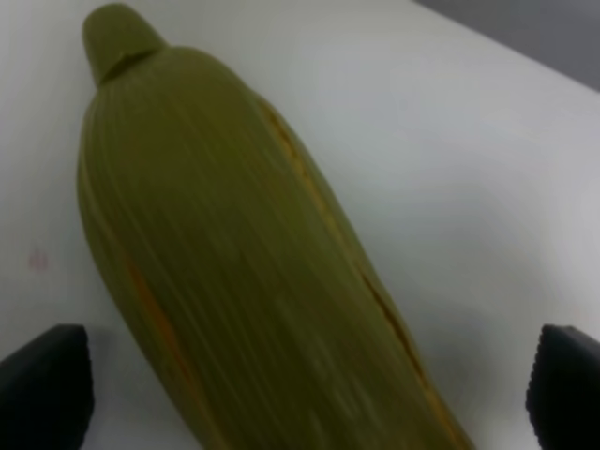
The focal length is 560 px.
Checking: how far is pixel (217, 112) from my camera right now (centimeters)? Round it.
Depth: 11 centimeters.
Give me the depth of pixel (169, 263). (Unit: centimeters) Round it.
It's about 10 centimeters away.
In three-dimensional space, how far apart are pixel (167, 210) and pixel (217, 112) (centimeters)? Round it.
It comes to 2 centimeters.
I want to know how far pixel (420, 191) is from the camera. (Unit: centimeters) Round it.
Approximately 15 centimeters.
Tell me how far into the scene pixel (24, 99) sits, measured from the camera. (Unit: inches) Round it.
Roughly 5 inches from the viewpoint.
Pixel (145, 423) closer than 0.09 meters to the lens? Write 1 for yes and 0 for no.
0
